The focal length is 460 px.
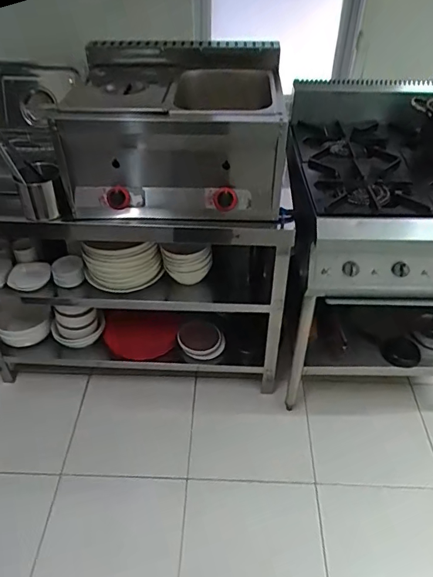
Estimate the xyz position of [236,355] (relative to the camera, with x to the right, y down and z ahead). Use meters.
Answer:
(0.068, 0.232, 1.615)

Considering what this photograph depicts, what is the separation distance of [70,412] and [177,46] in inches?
50.56

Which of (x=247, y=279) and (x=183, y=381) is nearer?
(x=247, y=279)

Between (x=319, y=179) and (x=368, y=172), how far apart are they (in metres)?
0.132

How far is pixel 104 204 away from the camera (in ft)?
3.865

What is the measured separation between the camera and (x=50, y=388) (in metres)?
1.780

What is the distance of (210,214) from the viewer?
3.948 feet

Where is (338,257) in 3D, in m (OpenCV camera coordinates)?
(0.307, -0.077, 1.165)

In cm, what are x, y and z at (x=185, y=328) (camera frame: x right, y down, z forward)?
(-10.4, 13.4, 157.2)

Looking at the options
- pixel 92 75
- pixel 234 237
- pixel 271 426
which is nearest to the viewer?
pixel 234 237

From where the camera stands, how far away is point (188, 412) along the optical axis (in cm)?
167.9

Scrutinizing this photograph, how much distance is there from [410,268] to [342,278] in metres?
0.172

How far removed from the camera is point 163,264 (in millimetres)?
1433

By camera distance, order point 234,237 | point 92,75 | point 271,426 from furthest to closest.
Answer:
1. point 271,426
2. point 92,75
3. point 234,237

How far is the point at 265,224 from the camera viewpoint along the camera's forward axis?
1.207m

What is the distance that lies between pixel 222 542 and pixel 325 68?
1.880 metres

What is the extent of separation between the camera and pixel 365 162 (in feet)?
4.240

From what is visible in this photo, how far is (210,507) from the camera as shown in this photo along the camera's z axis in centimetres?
145.6

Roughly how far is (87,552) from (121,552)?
104 millimetres

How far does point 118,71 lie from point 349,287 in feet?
2.902

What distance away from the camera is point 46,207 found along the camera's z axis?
1.182 metres

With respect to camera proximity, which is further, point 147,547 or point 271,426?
point 271,426

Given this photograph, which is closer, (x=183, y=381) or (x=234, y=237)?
(x=234, y=237)
